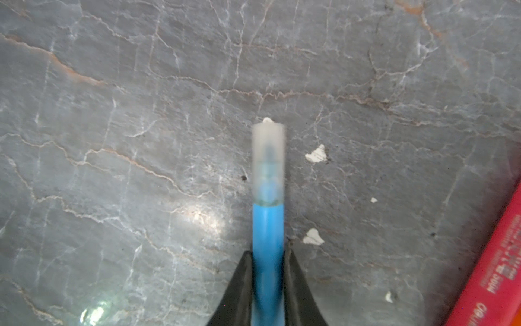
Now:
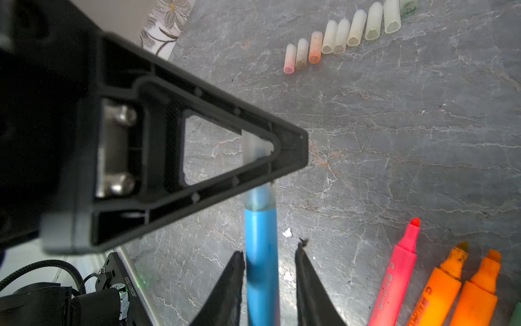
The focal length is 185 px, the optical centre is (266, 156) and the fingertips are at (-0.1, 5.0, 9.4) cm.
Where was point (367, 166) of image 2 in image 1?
[498, 28]
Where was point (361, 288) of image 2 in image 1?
[451, 241]
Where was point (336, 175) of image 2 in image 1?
[437, 38]
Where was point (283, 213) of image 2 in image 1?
[309, 114]
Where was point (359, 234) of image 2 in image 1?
[464, 156]
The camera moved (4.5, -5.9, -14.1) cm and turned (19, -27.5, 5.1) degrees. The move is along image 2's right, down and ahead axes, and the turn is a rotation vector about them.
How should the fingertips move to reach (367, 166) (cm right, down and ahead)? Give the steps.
In image 1: (498, 28)
Lens distortion: small
With the camera's turn undone = (498, 28) rotated by (-19, 27.5, -5.1) degrees = (830, -46)
Parallax in x = 830 - 367 = 463 px
Pixels from centre = 830 - 266 = 564 px
Depth = (focal length × move right - pixels from centre × move ahead) / parallax = (185 × 4.5 - 564 × (-14.1)) / 463 = (832.5 - (-7952.4)) / 463 = 8784.9 / 463 = 19.0 cm
Right of the camera ≈ 10.2 cm
Down from the camera ≈ 1.0 cm
From the fingertips = (right, down, depth) - fingertips = (10.2, 1.0, 19.0) - (-0.1, 5.0, 9.4) = (10.3, -4.0, 9.6) cm
Between the fingers? no
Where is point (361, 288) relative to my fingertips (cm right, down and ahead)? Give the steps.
In image 1: (451, 241)
Lens distortion: small
With the camera's turn undone = (451, 241) rotated by (-19, 27.5, -5.1) degrees = (1296, 585)
Parallax in x = 1296 - 361 = 935 px
Pixels from centre = 1296 - 266 = 1030 px
Depth = (focal length × move right - pixels from centre × move ahead) / parallax = (185 × 4.5 - 1030 × (-14.1)) / 935 = (832.5 - (-14523)) / 935 = 15355.5 / 935 = 16.4 cm
Right of the camera ≈ 8.4 cm
Down from the camera ≈ 11.0 cm
From the fingertips = (right, down, depth) - fingertips = (8.4, 11.0, 16.4) - (-0.1, 5.0, 9.4) = (8.5, 6.0, 7.0) cm
Between the fingers? no
